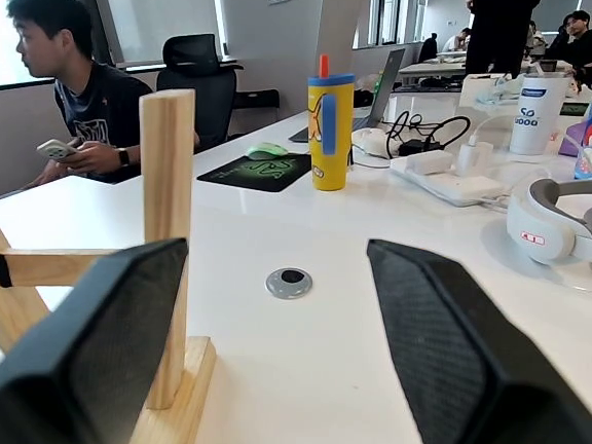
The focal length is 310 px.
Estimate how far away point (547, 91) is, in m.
0.66
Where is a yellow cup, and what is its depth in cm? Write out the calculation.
Location: (330, 94)
Edge pixels: (331, 76), (331, 190)
Apparent size = 190 - 76 = 114 px
Actual size ≈ 20.7 cm
Distance from the camera = focal length · actual size / apparent size = 310 · 20.7 / 114 = 56.3 cm
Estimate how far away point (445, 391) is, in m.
0.06
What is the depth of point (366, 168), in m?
0.74
